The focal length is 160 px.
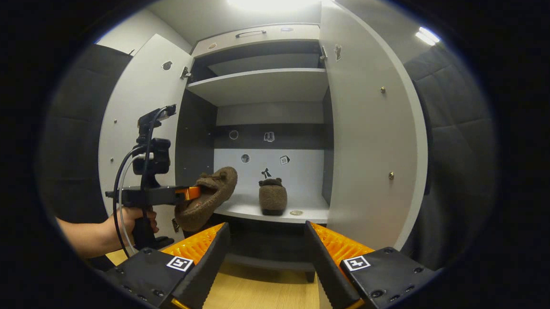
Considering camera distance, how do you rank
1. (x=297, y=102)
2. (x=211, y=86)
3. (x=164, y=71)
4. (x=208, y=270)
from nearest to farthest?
(x=208, y=270), (x=164, y=71), (x=211, y=86), (x=297, y=102)

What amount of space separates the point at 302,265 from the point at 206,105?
2.580 ft

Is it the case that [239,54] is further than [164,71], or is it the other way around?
[239,54]

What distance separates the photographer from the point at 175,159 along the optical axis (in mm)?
428

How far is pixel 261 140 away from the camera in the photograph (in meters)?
0.68

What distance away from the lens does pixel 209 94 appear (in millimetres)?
531

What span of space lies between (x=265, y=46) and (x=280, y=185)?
0.57 meters

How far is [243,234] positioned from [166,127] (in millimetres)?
520

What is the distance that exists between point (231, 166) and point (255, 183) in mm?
149

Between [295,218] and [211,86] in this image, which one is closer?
[295,218]

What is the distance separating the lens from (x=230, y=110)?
2.306 ft

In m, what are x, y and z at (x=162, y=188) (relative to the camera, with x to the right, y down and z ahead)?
(-0.173, 0.058, 0.182)

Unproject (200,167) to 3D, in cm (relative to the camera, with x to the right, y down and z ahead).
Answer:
(-31.4, 5.8, 58.5)

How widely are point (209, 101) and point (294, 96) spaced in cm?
38.1

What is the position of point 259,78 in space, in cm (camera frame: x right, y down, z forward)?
(-4.8, -28.1, 43.2)

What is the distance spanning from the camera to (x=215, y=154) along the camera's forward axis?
704 mm

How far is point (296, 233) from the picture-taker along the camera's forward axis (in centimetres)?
51.6

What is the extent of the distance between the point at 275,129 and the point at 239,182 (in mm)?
326

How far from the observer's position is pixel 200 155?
588mm

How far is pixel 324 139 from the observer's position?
0.64m

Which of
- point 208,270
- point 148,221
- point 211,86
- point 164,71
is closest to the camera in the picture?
point 208,270

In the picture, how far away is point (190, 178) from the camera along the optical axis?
1.683 feet

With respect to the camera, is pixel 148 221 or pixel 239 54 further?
pixel 239 54
